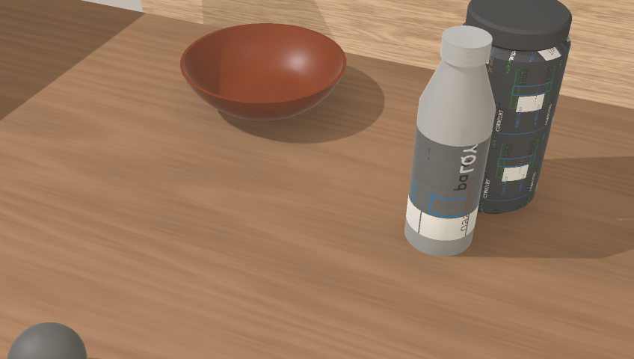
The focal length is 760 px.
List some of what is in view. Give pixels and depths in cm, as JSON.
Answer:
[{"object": "bowl", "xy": [263, 69], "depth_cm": 72.7}, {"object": "jar", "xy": [520, 93], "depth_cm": 50.0}, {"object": "bottle", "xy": [451, 145], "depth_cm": 47.6}]

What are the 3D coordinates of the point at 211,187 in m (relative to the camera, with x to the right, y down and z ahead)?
(-0.082, 0.006, 0.591)

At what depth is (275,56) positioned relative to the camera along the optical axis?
0.730m

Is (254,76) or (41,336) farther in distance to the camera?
(254,76)

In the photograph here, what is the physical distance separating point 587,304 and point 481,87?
16.3 cm

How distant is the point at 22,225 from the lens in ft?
1.812

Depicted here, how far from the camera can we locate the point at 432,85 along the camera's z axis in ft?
1.549

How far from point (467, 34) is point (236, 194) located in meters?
0.222

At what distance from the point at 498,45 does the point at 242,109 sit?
22.6 cm

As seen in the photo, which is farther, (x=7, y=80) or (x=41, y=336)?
(x=7, y=80)

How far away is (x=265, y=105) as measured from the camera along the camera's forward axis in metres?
0.615

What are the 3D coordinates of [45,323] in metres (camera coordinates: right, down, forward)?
(-0.153, 0.081, 0.426)

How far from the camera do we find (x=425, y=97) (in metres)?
0.479

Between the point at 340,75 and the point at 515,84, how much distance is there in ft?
0.630

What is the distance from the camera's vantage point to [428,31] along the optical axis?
1101 mm

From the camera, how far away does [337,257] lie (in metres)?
0.530

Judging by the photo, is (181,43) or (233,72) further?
(181,43)

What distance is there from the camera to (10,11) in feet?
2.748
